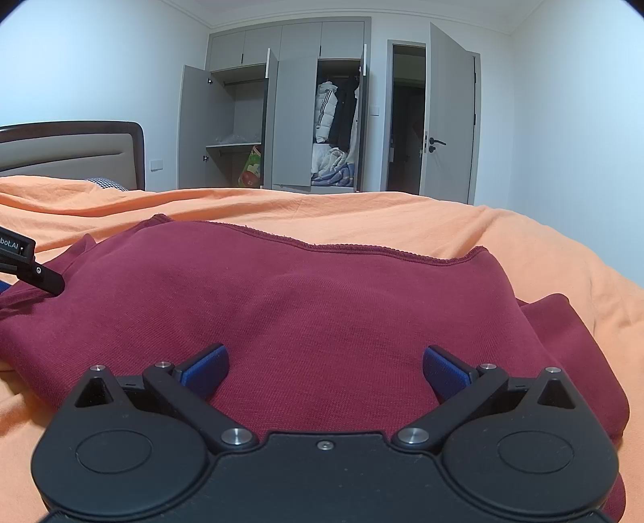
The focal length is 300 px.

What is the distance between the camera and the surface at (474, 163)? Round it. 2.5 metres
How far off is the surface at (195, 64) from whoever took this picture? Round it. 2.3 metres
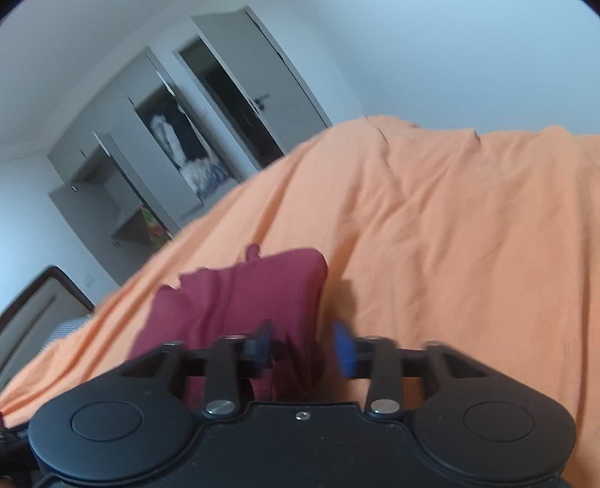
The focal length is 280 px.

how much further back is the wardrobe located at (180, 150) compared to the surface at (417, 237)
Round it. 2.4 metres
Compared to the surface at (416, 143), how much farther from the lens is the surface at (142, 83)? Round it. 1.7 metres
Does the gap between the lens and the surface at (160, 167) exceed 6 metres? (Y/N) N
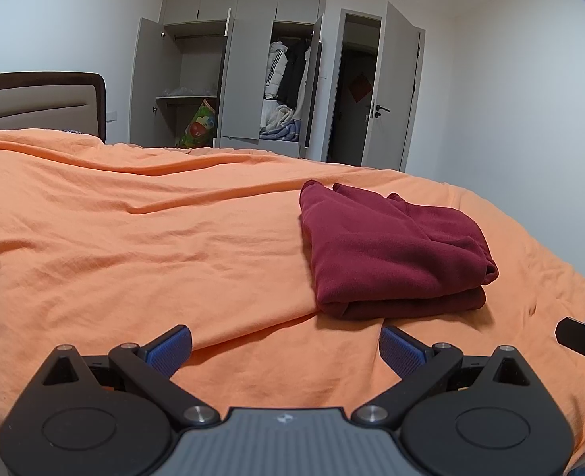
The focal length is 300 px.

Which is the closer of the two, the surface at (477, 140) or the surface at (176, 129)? the surface at (477, 140)
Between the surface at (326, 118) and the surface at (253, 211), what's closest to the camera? the surface at (253, 211)
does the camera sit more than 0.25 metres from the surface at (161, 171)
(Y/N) Y
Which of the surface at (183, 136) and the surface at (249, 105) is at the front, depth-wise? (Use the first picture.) the surface at (183, 136)
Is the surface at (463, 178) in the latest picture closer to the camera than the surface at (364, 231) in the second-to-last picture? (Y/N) N
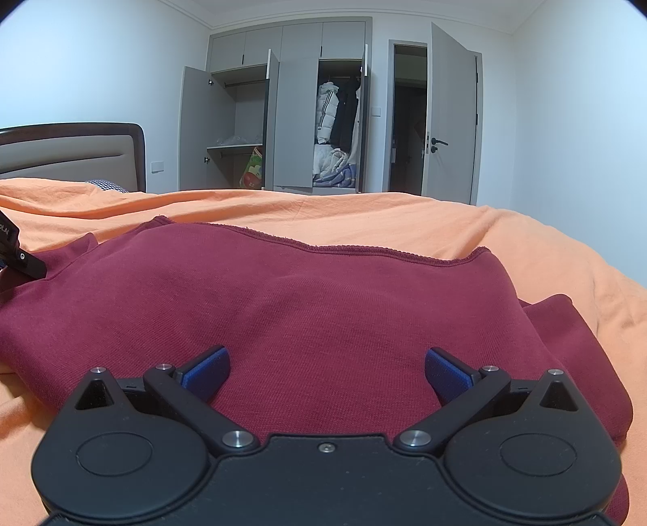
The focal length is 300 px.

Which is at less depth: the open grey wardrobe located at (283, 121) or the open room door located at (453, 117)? the open room door
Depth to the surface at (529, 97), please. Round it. 1.9 metres
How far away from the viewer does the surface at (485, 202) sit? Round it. 2.6 metres
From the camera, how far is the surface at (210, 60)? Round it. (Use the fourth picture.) 2.5 metres
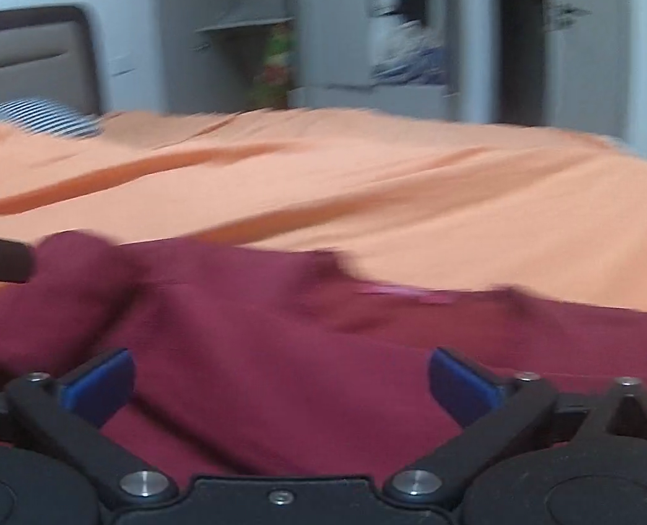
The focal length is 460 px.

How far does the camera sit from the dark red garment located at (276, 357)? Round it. 0.2 metres
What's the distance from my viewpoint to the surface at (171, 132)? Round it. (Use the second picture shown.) 2.6 metres
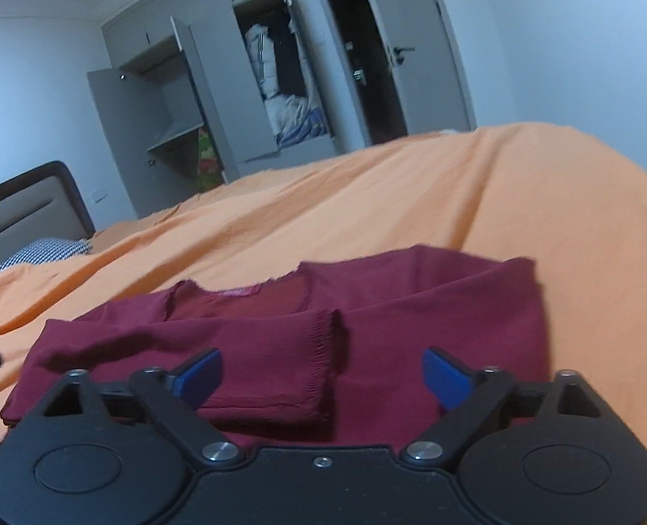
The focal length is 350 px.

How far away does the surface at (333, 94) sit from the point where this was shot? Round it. 2.5 metres
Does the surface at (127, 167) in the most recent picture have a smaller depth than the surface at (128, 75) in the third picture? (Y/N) N
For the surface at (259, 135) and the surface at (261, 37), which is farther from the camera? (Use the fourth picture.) the surface at (259, 135)
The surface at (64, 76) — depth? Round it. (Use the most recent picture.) 1.9 metres
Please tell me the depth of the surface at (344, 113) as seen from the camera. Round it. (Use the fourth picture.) 2.6 metres
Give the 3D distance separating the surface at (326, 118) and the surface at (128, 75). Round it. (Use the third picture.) 2.0 metres
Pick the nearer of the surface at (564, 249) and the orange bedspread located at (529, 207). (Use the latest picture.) the surface at (564, 249)
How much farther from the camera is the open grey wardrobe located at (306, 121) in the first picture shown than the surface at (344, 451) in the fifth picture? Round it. 2.4 metres
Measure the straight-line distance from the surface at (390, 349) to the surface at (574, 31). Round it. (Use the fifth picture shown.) 2.1 metres
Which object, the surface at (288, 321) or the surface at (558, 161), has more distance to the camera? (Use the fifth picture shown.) the surface at (558, 161)
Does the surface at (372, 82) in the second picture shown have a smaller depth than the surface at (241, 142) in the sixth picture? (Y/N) Y
